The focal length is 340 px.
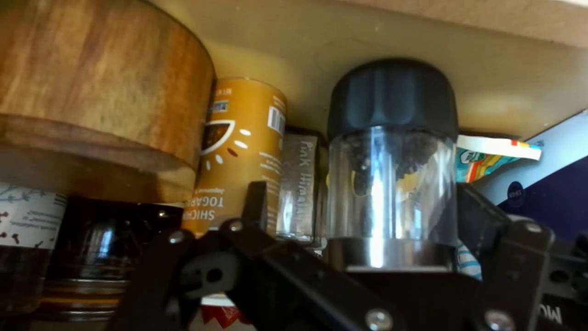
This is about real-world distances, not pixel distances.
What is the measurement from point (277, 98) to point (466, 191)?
10.1cm

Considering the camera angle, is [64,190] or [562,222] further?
[562,222]

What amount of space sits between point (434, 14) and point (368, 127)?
46 mm

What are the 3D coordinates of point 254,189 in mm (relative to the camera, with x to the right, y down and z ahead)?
(-18, 10, 144)

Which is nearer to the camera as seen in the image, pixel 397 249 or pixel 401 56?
pixel 397 249

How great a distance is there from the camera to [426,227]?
0.417ft

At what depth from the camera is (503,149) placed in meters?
0.207

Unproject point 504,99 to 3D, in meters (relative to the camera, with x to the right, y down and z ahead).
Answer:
(0.109, -0.035, 0.177)

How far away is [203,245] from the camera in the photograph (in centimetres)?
11.3

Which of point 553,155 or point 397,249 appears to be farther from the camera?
point 553,155

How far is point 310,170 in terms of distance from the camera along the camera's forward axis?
0.734ft

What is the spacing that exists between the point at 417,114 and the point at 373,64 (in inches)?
1.21

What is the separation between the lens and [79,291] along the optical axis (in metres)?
0.218

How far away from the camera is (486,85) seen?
0.536 ft

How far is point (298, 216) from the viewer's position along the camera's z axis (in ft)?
0.697

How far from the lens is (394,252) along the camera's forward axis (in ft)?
0.404

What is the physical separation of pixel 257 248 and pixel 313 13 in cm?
8.4

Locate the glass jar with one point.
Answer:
(392, 188)
